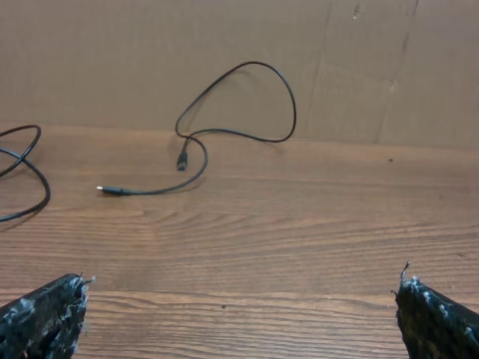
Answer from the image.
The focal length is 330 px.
1. The gripper tips — how far from the small plug located at (182, 161)? Tell me briefly.
Something like 424 mm.
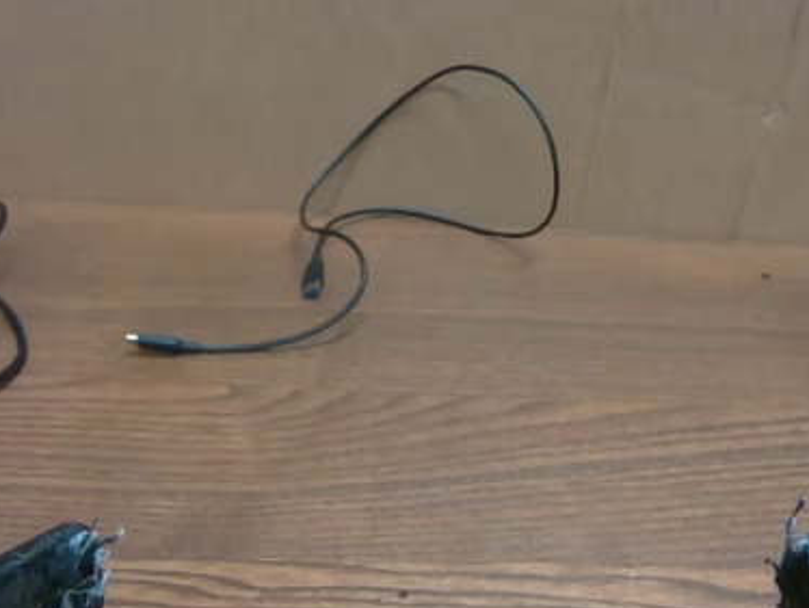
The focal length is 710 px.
2. The gripper tips — how far from the small plug located at (312, 278)? Tell me briefly.
Something like 425 mm.
